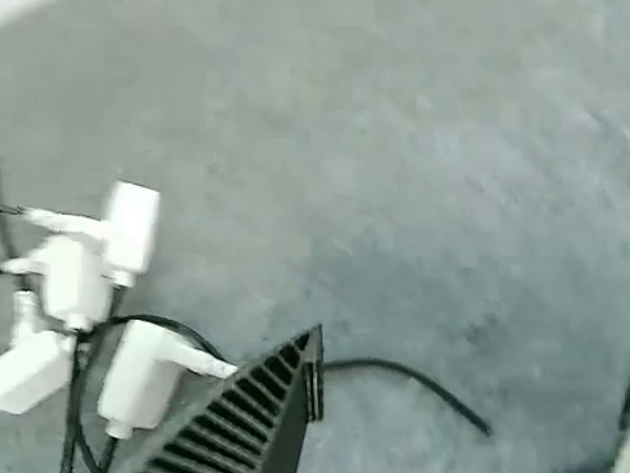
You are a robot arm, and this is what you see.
point <74, 400>/point <122, 17> closer to camera	Point <74, 400>
d(point <557, 143>, point <113, 304>)	24.8 cm
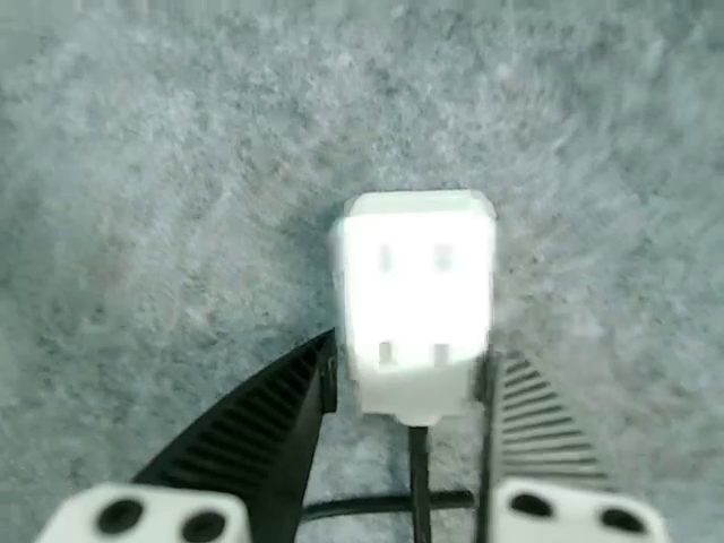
point <406, 16>/point <59, 286> closer to camera	Point <406, 16>
d(point <609, 416>, point <195, 483>)	10.6 cm
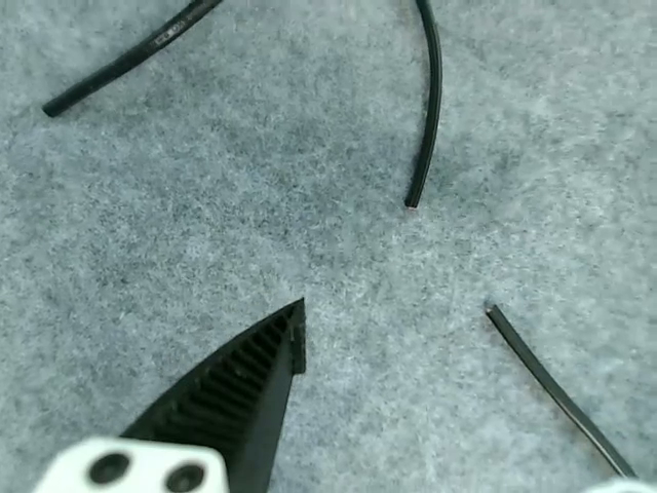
d(point <511, 123>, point <540, 123>)	1.0 cm
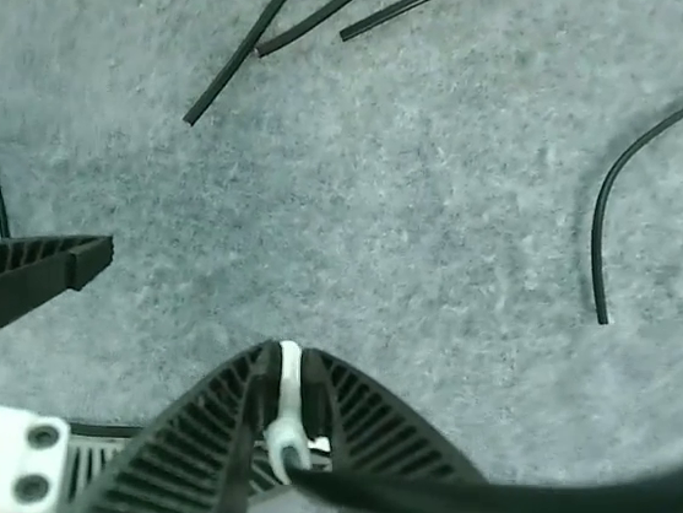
d(point <339, 66>, point <673, 151>)	14.1 cm
